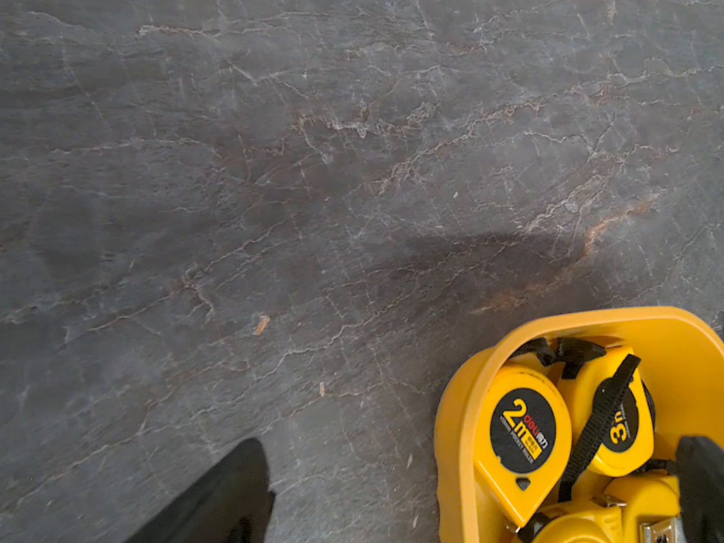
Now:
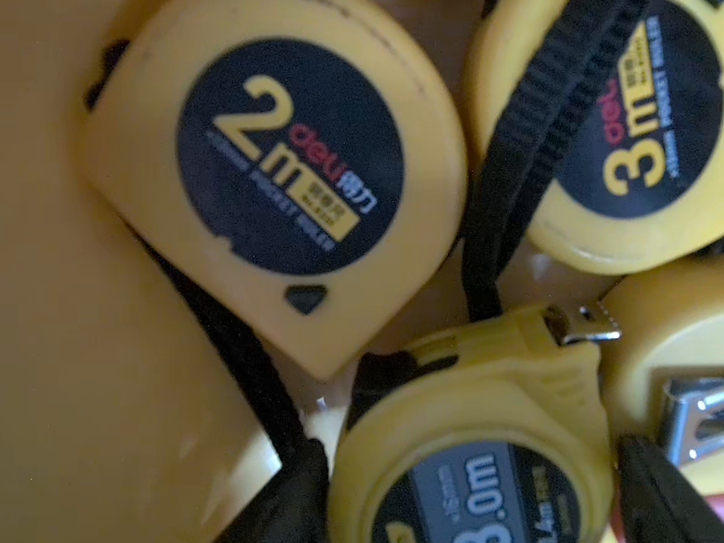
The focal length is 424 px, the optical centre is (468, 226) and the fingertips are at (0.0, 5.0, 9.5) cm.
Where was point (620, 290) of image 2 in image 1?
[612, 485]
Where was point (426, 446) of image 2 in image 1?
out of view
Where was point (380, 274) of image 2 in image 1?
[545, 471]
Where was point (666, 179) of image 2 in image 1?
[627, 438]
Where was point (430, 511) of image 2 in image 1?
out of view
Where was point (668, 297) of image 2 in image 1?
[633, 488]
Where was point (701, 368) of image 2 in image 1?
[648, 516]
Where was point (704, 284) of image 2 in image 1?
[641, 480]
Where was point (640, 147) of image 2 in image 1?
[619, 426]
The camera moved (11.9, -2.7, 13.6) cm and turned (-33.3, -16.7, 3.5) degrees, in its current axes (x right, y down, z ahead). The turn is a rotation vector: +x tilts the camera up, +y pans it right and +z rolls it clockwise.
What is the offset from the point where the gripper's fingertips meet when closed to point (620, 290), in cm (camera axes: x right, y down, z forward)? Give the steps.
Same point in image 1: (612, 485)
Lens distortion: small
Corrected for the turn = (612, 485) rotated by (33.3, 16.7, -3.5) degrees = (743, 213)
Parallax in x = 743 - 620 = 123 px
Pixels from centre = 743 - 468 = 275 px
Depth = (focal length × move right - pixels from centre × move ahead) / parallax = (424 × 11.9 - 275 × 13.6) / 123 = (5045.6 - 3740) / 123 = 1305.6 / 123 = 10.6 cm
Right of the camera = (x - centre x) × depth / focal length = (620 - 468) × 10.6 / 424 = 3.8 cm
Down from the camera = (y - centre y) × depth / focal length = (290 - 226) × 10.6 / 424 = 1.6 cm
Offset = (right, down, depth) - fingertips = (3.8, 1.6, 10.6) - (0.0, 5.0, 9.5) = (3.8, -3.4, 1.1) cm
If I closed now, would that point be between the fingertips? no
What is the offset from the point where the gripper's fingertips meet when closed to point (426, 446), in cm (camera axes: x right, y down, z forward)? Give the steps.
Same point in image 1: out of view, so can't triangulate
Depth by eye ≈ 7.5 cm
Right of the camera ≈ -0.7 cm
Down from the camera ≈ 3.7 cm
Offset = (right, down, depth) - fingertips = (-0.7, 3.7, 7.5) - (0.0, 5.0, 9.5) = (-0.7, -1.3, -2.0) cm
If I closed now, would that point be between the fingertips? no
